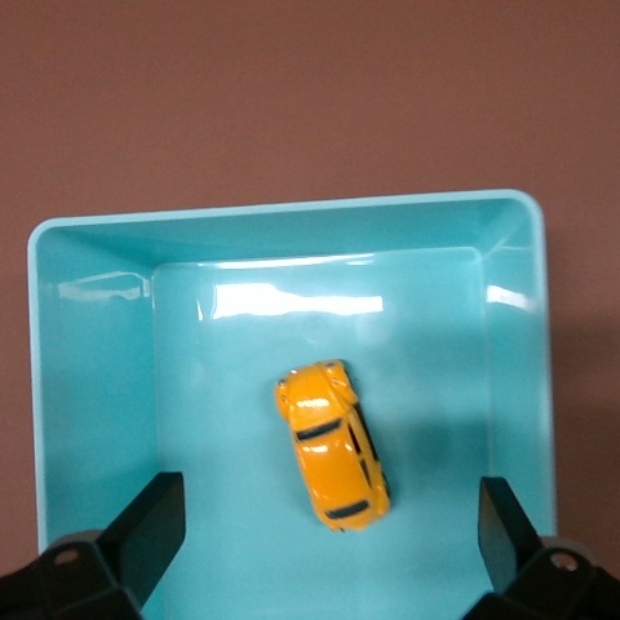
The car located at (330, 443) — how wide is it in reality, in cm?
approx. 4.4 cm

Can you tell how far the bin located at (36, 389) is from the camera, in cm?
approx. 24.2 cm

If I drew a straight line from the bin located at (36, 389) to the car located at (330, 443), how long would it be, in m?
approx. 0.152 m

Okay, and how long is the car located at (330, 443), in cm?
approx. 10.2 cm

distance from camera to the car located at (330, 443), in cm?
approx. 28.8 cm

